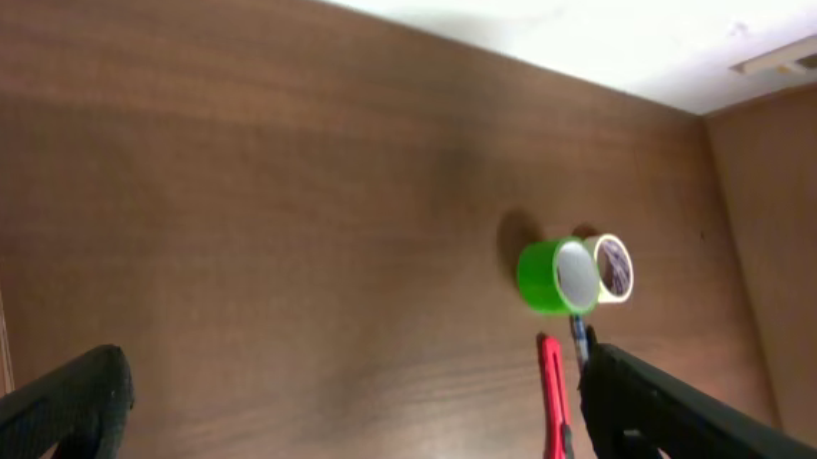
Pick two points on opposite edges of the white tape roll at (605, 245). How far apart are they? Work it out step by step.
Real span ≈ 9.2 cm
Edges: (603, 235), (620, 302)
Span in the image = sqrt((620 - 603)^2 + (302 - 235)^2) = 69 px
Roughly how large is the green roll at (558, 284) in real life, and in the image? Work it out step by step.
Real span ≈ 8.4 cm
Edges: (558, 240), (558, 313)
Span in the image = 313 - 240 = 73 px
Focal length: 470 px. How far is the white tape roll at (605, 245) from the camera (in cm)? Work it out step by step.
Distance = focal length * real span / span in the image = 470 * 9.2 / 69 = 62.7 cm
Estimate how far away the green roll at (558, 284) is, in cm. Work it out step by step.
Distance = focal length * real span / span in the image = 470 * 8.4 / 73 = 54.1 cm
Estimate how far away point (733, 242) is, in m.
0.926
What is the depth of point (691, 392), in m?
0.071
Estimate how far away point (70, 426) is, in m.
0.077
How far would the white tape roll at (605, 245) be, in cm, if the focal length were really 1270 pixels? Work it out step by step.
Distance = focal length * real span / span in the image = 1270 * 9.2 / 69 = 169.3 cm
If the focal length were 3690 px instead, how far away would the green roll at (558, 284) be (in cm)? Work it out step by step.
Distance = focal length * real span / span in the image = 3690 * 8.4 / 73 = 424.6 cm
